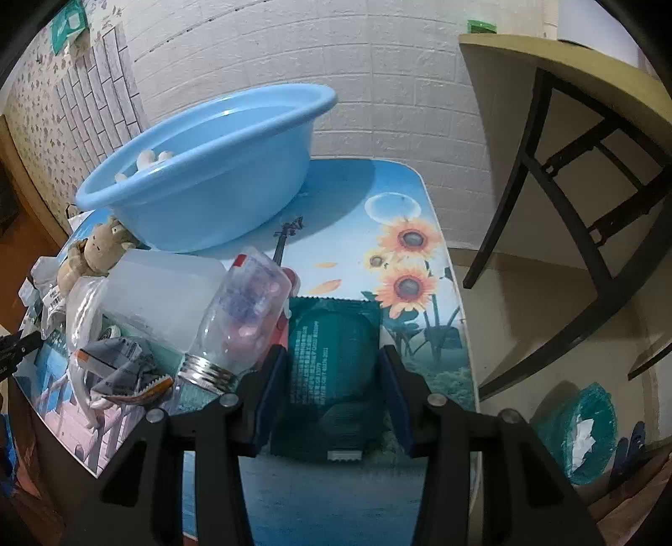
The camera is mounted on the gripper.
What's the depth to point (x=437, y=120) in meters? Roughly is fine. 0.49 metres
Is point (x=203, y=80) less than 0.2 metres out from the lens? Nope
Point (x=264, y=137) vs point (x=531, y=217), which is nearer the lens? Point (x=264, y=137)
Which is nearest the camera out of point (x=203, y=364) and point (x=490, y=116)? Point (x=203, y=364)
